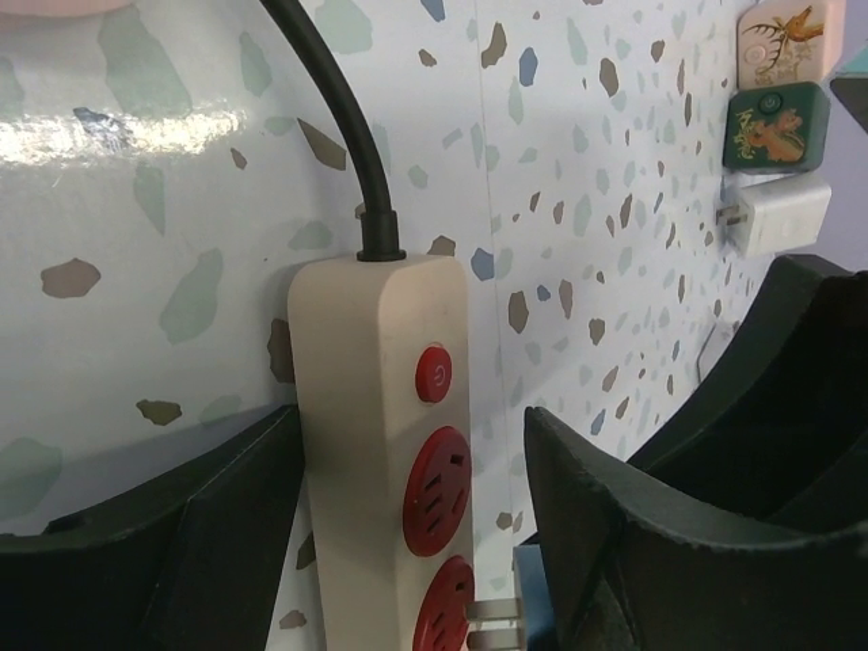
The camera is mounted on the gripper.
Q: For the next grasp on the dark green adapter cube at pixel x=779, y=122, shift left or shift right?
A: right
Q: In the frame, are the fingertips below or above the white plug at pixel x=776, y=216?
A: below
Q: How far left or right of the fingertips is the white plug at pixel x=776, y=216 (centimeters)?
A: 25.9 to the right
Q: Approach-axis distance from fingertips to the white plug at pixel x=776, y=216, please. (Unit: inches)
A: 9.5
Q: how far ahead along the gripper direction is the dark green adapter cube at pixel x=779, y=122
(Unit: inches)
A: 10.9
